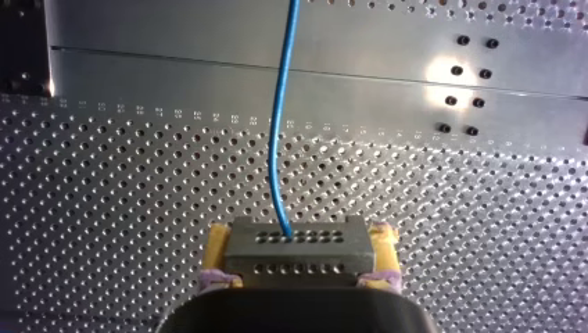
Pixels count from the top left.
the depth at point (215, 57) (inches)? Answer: Approx. 17.1 in
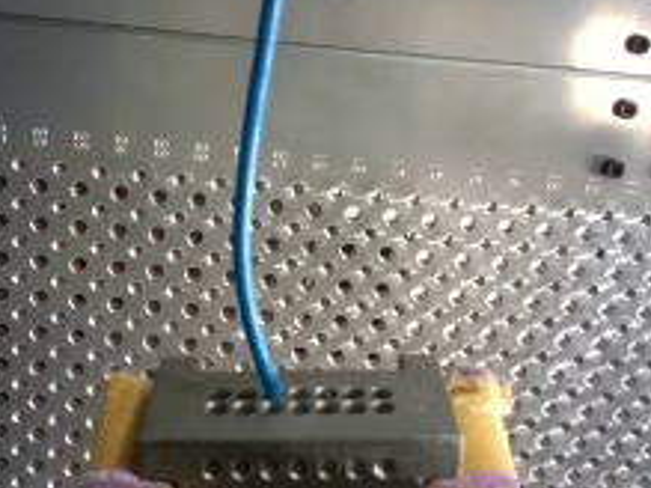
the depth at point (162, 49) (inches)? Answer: Approx. 17.4 in
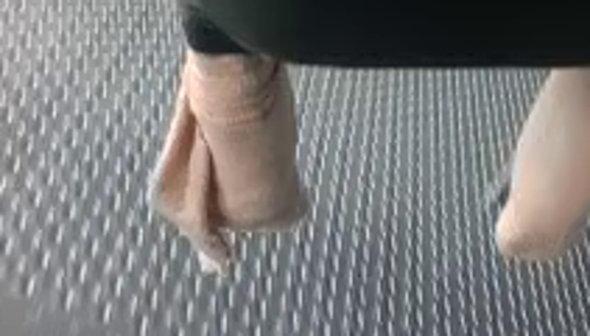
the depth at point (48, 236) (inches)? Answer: Approx. 19.3 in
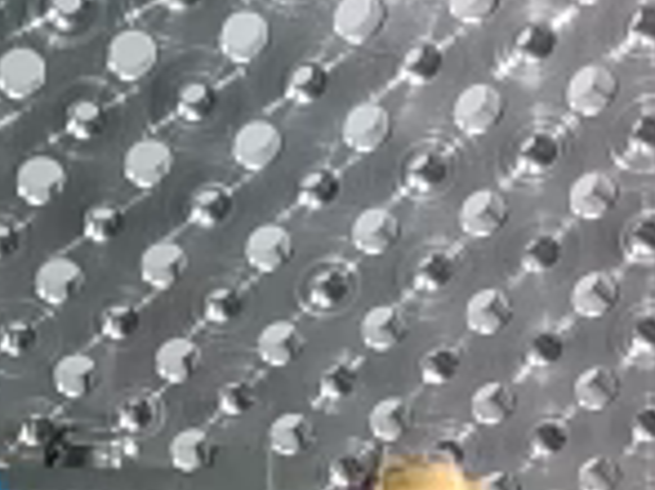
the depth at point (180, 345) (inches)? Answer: Approx. 10.3 in
